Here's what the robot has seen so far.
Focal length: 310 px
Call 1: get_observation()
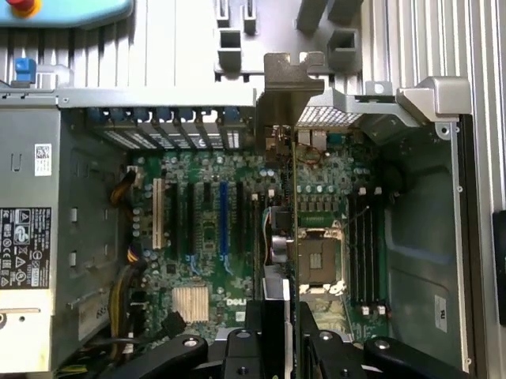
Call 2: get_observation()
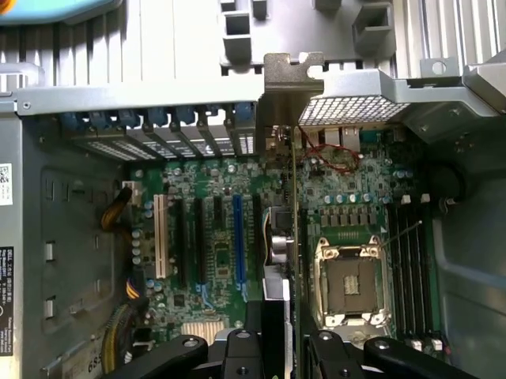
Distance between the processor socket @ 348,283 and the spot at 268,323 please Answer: 23.7 cm
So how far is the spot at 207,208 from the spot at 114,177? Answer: 10.0 cm
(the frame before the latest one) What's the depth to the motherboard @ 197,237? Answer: 39.5 cm
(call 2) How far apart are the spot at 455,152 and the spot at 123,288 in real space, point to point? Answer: 35.3 cm
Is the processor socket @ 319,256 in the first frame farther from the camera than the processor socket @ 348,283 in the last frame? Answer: Yes
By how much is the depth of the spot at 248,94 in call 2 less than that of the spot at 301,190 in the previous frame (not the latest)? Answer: 21.3 cm
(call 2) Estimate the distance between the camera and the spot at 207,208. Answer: 33.6 cm
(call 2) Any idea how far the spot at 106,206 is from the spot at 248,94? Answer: 19.2 cm
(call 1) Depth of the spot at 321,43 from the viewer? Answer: 43.3 cm
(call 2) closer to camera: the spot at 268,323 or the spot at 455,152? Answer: The spot at 268,323
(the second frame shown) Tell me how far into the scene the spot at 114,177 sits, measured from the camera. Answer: 31.9 cm
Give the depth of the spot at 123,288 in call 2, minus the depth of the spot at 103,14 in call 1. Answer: -7.5 cm
